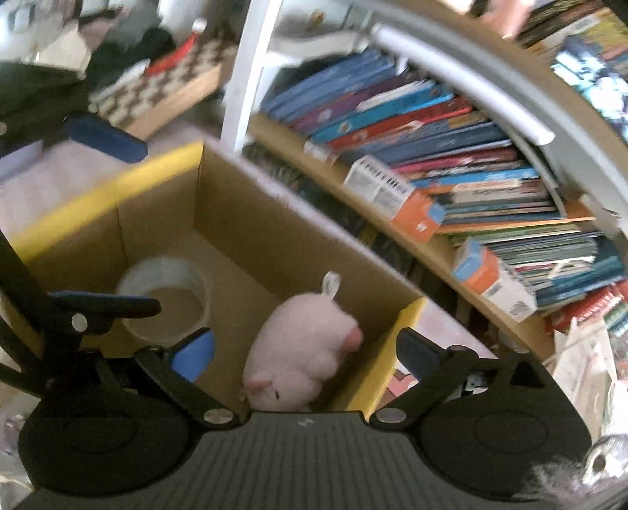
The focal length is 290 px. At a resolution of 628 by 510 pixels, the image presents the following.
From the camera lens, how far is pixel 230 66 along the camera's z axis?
0.407 m

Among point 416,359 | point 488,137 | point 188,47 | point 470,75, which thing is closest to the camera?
point 416,359

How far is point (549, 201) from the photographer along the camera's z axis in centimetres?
29.2

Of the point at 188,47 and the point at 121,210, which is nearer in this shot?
the point at 121,210

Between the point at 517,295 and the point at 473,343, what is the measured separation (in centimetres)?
9.1

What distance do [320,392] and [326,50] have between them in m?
0.406

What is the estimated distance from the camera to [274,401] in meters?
0.193

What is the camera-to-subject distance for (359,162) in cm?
39.2

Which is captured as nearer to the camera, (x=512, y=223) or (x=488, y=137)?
(x=488, y=137)

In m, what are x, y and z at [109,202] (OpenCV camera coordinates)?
(-0.153, -0.047, 0.190)

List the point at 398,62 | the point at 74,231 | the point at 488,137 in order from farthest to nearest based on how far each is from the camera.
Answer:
the point at 488,137
the point at 398,62
the point at 74,231

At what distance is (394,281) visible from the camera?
0.210 metres

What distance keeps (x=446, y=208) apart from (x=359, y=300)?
0.257 m

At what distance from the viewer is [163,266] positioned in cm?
24.0

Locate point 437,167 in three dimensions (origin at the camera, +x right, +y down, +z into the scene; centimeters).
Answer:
(18.6, -13.2, 36.7)

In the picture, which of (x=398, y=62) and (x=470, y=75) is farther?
(x=398, y=62)

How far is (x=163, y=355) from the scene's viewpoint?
0.091m

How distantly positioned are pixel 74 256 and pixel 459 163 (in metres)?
0.446

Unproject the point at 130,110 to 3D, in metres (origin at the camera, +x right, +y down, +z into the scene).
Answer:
(-0.269, -0.234, 0.350)

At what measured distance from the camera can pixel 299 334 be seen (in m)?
0.212

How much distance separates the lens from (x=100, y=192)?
177mm

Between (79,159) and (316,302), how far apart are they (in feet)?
1.410

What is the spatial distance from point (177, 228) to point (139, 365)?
245 millimetres
